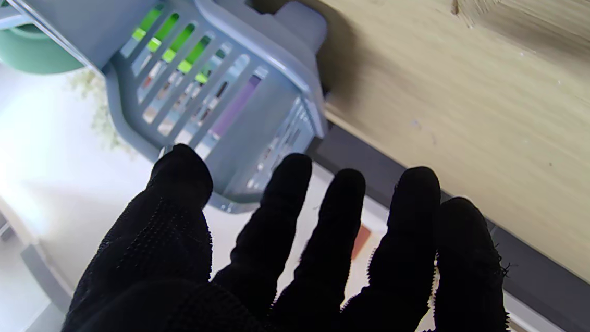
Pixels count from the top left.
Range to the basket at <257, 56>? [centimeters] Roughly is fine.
roughly 25cm
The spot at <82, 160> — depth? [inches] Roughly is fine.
roughly 32in
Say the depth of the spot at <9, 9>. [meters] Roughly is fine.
roughly 0.28m
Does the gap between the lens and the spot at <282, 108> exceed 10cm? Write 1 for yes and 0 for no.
1
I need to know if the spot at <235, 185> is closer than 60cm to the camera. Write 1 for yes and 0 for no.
1
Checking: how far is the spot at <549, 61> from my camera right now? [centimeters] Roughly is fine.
roughly 16cm
